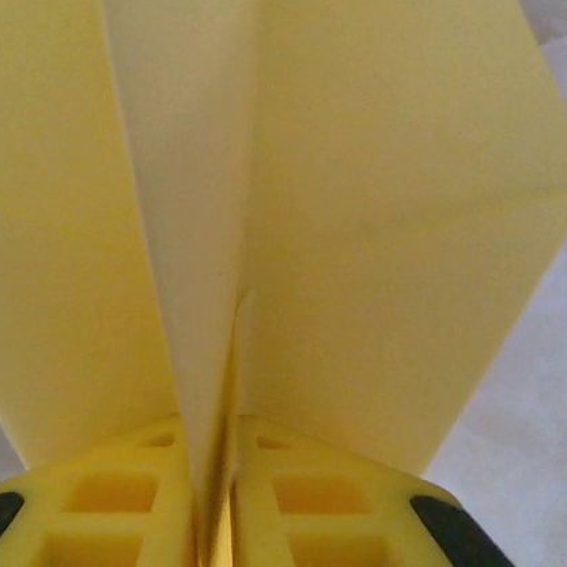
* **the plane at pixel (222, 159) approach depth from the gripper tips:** 0.6 in
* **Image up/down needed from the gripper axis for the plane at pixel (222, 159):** up
